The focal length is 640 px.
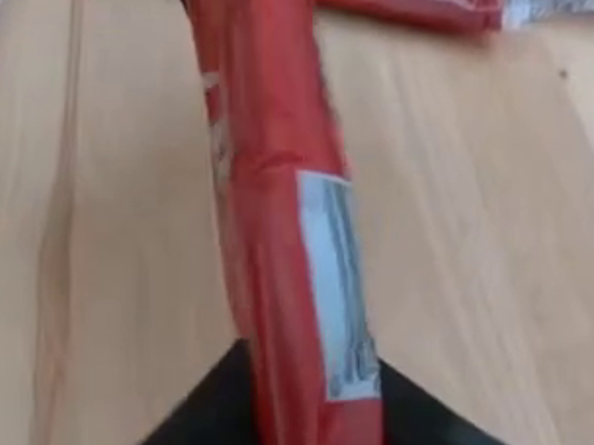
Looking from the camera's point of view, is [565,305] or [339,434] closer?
[339,434]

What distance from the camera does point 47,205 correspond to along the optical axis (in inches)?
7.81

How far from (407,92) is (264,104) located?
6.68 inches

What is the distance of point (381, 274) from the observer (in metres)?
0.203

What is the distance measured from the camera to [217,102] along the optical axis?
8.9 centimetres

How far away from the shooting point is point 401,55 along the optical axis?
0.832ft

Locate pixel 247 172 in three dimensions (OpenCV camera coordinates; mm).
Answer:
(-7, -6, 82)

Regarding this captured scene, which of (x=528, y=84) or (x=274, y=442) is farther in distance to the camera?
(x=528, y=84)

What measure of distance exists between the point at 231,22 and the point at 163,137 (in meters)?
0.136

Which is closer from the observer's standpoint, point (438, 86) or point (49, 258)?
point (49, 258)

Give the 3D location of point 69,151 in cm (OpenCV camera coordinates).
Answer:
(-7.8, -2.5, 21.0)

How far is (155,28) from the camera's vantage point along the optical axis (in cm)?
24.5

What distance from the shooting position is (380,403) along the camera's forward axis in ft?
0.247

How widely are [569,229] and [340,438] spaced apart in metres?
0.173

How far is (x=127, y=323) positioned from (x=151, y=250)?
2.5 cm

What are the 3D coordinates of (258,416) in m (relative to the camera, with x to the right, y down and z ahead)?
(-0.005, 0.023, 0.075)

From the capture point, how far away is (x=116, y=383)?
172 millimetres

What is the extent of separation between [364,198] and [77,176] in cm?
9.7

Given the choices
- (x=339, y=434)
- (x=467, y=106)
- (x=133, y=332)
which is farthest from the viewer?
(x=467, y=106)

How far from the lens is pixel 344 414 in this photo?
73mm

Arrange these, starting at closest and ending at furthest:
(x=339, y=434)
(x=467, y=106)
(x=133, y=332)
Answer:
(x=339, y=434) → (x=133, y=332) → (x=467, y=106)

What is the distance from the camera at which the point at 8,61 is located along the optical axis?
228 millimetres

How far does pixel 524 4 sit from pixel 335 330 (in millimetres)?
231
